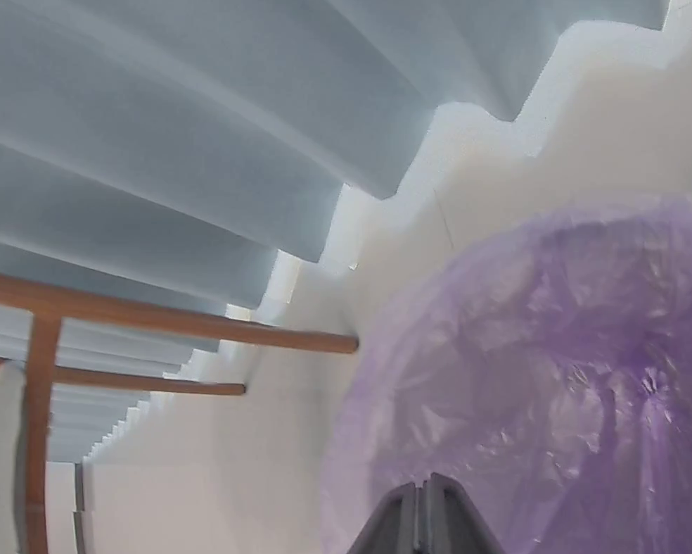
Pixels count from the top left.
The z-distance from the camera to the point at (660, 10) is 26 cm.
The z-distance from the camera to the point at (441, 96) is 47 cm.
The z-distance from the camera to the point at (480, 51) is 33 cm.
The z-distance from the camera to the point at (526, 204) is 39 cm.
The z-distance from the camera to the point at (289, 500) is 58 cm.
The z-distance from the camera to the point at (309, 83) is 38 cm.
